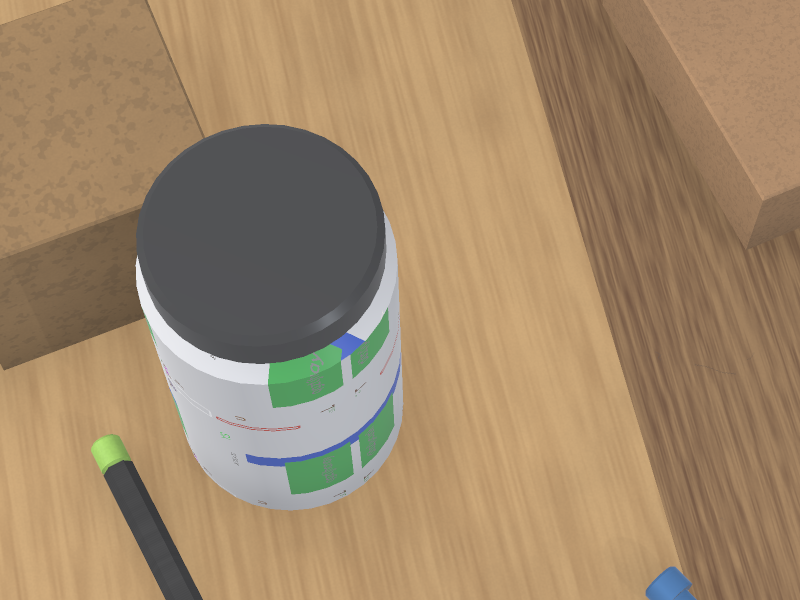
Give me the range from the camera to the jar at (275, 313). Measure in m.
0.453
How far is pixel (200, 362) from where the picture was taken? Measure in m.
0.468
From pixel (63, 249), how far is the jar at (275, 313)? Measure in m.
0.106
